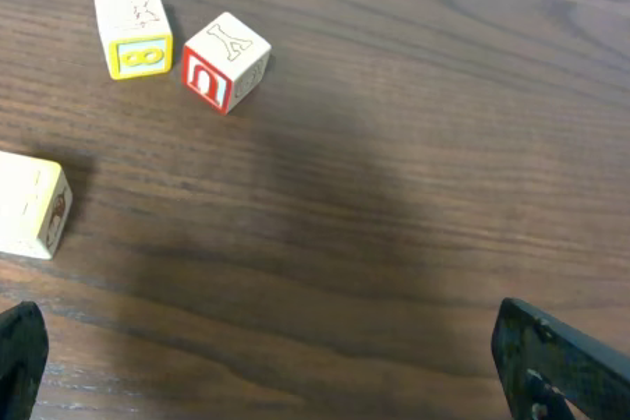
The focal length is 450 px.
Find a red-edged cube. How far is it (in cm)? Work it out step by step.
Location: (225, 62)
Opposite edges: (197, 94), (250, 28)
Apparent span = √((250 - 197)² + (94 - 28)²) = 85 px
Real span ≈ 4.1 cm
Depth = focal length · real span / apparent span = 450 · 4.1 / 85 = 21.7 cm
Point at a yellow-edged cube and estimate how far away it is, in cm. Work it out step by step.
Location: (133, 30)
Opposite edges: (101, 36), (170, 26)
Apparent span = √((170 - 101)² + (36 - 26)²) = 70 px
Real span ≈ 3.1 cm
Depth = focal length · real span / apparent span = 450 · 3.1 / 70 = 19.9 cm
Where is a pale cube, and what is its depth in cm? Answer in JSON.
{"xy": [13, 203], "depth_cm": 15.8}
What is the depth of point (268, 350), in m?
0.186
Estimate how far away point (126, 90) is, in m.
0.224
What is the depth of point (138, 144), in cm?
21.3
